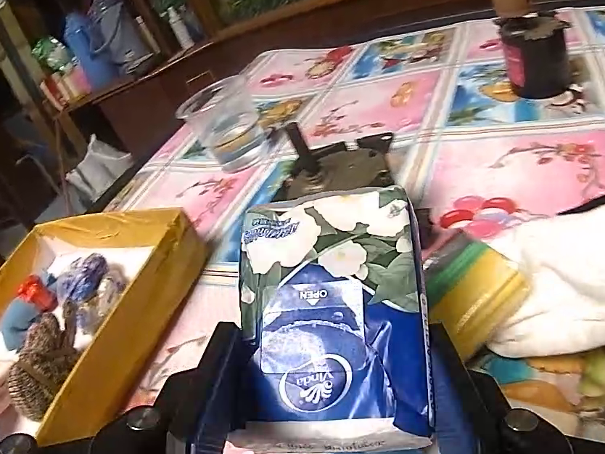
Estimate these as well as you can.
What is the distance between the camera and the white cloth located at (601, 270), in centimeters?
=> 14.3 centimeters.
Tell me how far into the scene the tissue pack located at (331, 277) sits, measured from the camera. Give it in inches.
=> 4.7 inches.
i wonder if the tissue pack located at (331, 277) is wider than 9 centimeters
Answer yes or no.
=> No.
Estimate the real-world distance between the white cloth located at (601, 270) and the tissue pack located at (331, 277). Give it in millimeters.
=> 104 millimeters.
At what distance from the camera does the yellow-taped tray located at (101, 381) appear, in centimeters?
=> 22.2 centimeters.
